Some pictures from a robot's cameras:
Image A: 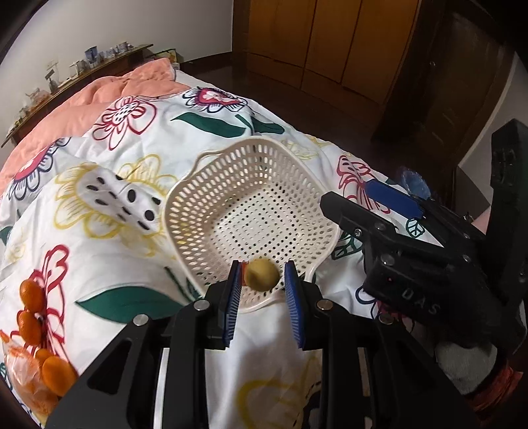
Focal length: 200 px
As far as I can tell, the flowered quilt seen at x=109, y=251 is 15.5 cm from the camera.
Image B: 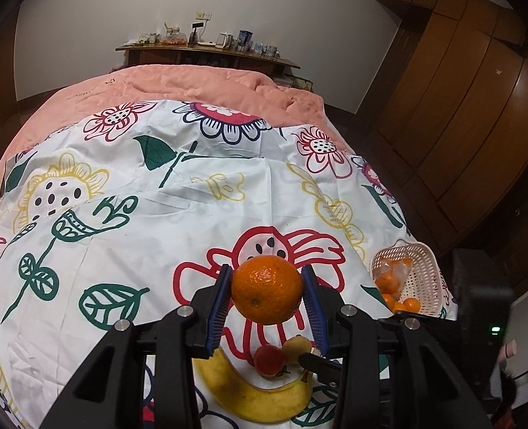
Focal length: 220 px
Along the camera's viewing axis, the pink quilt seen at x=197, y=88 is 71.2 cm out.
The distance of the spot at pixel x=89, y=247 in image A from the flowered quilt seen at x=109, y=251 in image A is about 2.3 cm.
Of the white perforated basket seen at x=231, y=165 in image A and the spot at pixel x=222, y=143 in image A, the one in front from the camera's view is the white perforated basket seen at x=231, y=165 in image A.
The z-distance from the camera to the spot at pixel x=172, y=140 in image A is 33.3 cm.
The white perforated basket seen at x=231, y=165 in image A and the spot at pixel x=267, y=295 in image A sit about 16.0 cm from each other.
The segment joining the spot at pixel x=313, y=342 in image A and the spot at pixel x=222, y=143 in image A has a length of 33.0 cm.
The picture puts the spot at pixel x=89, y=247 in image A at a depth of 14.4 cm.
